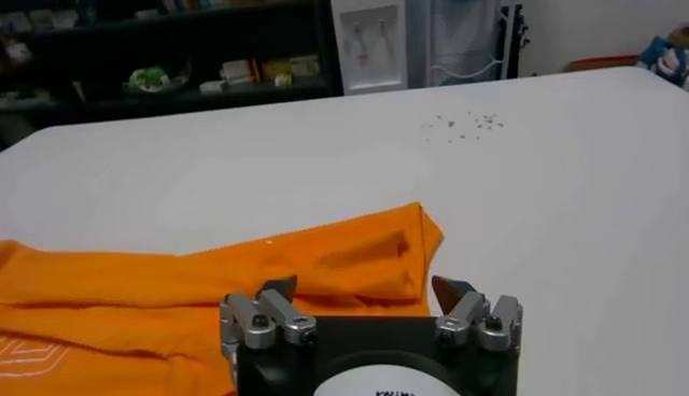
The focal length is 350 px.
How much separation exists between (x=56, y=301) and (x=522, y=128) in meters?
0.585

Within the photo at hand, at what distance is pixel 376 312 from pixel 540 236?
17.6 cm

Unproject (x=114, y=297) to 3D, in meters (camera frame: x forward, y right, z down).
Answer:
(0.333, -0.223, 0.093)

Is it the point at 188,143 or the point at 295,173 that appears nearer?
the point at 295,173

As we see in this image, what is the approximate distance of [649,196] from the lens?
35.5cm

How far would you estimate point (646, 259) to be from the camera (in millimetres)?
298

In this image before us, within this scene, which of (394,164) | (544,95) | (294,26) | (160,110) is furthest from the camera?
(160,110)

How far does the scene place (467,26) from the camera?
1.780m

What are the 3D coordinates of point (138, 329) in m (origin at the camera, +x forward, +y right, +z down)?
(0.300, -0.180, 0.112)

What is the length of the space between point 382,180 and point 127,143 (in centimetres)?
49.9

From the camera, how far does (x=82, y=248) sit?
0.418 metres

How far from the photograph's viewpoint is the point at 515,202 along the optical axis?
1.236 feet

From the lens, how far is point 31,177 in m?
0.594

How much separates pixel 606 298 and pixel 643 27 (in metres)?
2.099

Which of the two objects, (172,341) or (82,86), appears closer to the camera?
(172,341)

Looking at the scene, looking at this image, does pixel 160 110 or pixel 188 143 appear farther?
pixel 160 110

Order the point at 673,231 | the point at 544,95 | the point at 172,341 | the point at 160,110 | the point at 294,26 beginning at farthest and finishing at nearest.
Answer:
the point at 160,110 → the point at 294,26 → the point at 544,95 → the point at 673,231 → the point at 172,341

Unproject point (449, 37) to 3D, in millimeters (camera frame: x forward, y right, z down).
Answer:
(1818, 523, -841)

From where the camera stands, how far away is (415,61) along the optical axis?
1887mm

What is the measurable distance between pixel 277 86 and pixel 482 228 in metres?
1.628

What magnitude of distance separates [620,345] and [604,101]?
41.7 cm

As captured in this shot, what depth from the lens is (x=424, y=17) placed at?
5.729ft

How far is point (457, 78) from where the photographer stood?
1669 mm
